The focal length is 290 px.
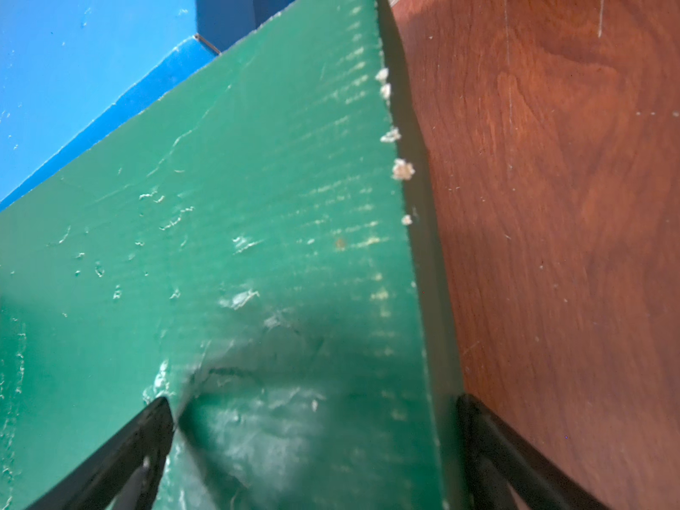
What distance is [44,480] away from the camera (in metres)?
0.126

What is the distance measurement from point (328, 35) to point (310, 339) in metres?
0.082

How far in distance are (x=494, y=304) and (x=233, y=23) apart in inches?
7.27

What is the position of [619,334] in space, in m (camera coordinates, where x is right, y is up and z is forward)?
(0.122, -0.032, 0.136)

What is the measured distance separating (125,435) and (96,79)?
172 mm

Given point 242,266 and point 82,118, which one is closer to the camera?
point 242,266

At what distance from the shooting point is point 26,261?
0.156 m

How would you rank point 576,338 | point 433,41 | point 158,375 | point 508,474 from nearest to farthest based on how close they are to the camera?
point 508,474 < point 158,375 < point 576,338 < point 433,41

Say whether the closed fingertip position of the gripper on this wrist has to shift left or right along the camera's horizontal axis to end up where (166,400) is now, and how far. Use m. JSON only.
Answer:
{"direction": "left", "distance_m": 0.048}

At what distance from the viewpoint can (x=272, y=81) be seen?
0.090m

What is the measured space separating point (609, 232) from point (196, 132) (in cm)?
18.4

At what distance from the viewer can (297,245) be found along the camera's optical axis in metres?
0.082

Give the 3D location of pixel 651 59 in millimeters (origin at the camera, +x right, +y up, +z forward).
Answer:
(142, 83, 142)

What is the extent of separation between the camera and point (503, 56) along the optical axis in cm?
16.7

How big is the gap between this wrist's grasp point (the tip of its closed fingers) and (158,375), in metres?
0.060

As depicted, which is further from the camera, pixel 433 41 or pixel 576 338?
pixel 433 41

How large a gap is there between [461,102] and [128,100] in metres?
0.181

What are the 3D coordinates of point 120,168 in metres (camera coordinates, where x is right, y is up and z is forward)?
(-0.100, 0.037, 0.122)

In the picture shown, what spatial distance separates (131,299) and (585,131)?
22.0cm

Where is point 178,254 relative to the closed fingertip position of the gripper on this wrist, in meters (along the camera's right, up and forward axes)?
(-0.053, 0.050, 0.006)

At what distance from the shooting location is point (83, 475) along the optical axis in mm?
58

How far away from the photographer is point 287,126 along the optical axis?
0.086 m

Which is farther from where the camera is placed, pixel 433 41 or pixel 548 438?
pixel 433 41

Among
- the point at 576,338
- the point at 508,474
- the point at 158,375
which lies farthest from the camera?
the point at 576,338

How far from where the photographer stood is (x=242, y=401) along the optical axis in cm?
8.4

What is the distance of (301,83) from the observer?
8.5 cm

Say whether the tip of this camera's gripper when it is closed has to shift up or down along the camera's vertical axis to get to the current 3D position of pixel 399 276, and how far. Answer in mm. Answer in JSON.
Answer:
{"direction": "up", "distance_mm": 45}
